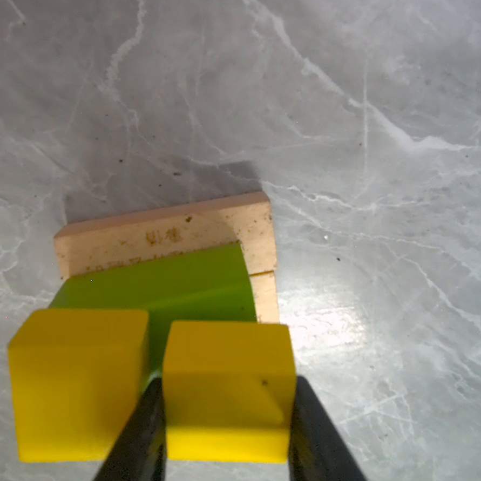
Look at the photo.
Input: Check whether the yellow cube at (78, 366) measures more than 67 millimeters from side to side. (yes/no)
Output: no
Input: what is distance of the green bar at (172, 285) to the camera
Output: 0.107 meters
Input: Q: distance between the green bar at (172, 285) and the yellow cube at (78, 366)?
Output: 0.031 meters
